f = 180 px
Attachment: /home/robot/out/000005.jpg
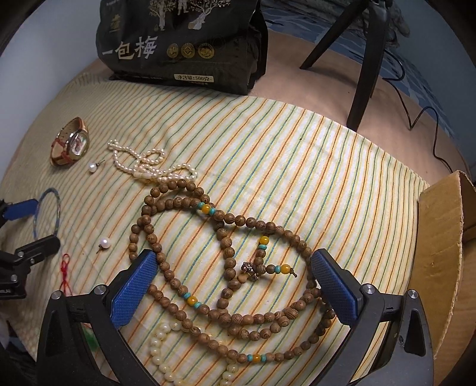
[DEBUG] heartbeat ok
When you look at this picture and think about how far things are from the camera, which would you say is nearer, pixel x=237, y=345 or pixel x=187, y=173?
pixel x=237, y=345
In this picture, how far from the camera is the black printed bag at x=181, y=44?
12.4 centimeters
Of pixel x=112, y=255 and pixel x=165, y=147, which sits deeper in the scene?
pixel x=165, y=147
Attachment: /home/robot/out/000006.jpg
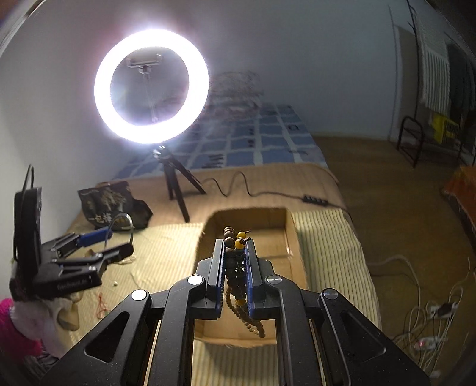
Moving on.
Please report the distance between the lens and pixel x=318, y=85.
125.9 centimeters
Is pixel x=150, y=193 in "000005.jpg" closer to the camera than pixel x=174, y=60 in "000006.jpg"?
yes
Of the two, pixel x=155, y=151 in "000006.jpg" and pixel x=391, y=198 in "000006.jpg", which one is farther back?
pixel x=391, y=198 in "000006.jpg"
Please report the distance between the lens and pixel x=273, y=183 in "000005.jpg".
12.6 centimeters
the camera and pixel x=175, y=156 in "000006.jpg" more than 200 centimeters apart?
no
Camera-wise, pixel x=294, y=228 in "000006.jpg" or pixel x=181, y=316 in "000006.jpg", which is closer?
pixel x=181, y=316 in "000006.jpg"
